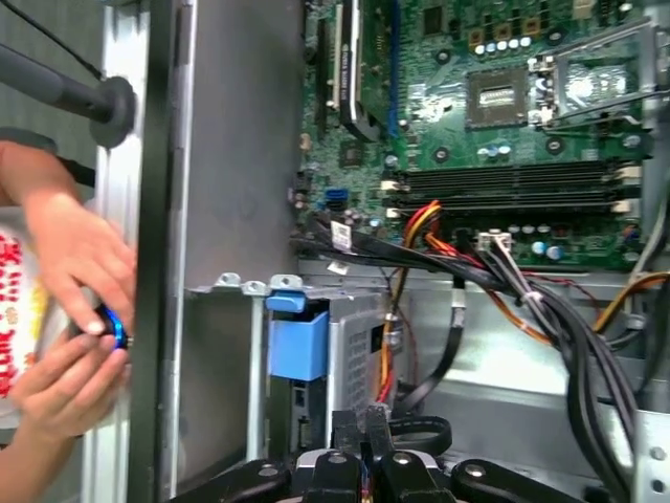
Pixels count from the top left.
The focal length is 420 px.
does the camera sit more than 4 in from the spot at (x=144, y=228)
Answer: yes
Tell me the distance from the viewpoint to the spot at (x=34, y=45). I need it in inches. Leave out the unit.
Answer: 73.8
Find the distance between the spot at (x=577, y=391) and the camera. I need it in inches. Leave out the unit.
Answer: 7.1
